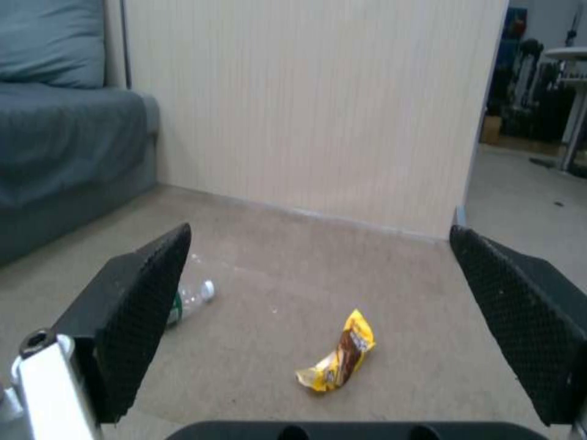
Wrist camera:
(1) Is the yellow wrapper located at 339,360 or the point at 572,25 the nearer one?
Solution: The yellow wrapper located at 339,360.
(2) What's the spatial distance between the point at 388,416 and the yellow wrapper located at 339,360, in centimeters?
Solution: 11.0 centimeters.
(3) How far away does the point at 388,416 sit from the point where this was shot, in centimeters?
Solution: 53.2 centimeters.
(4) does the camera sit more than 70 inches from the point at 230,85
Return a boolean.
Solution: False
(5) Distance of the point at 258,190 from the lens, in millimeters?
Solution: 1300 millimeters.
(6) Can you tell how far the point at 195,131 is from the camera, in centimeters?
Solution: 128.3 centimeters.
